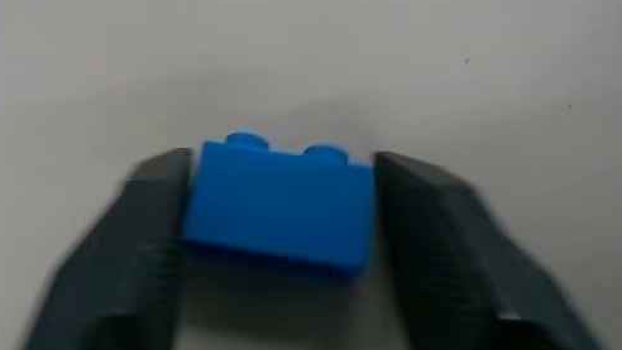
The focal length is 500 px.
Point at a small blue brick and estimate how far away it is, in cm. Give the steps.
Pixel: (280, 206)
Edges: (192, 181), (370, 216)
Span in the image = √((370 − 192)² + (216 − 181)²) = 181 px
Actual span ≈ 3.2 cm
Distance = focal length × actual span ÷ span in the image = 500 × 3.2 ÷ 181 = 8.8 cm
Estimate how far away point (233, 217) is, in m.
0.088
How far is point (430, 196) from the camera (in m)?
0.080
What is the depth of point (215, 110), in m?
0.111
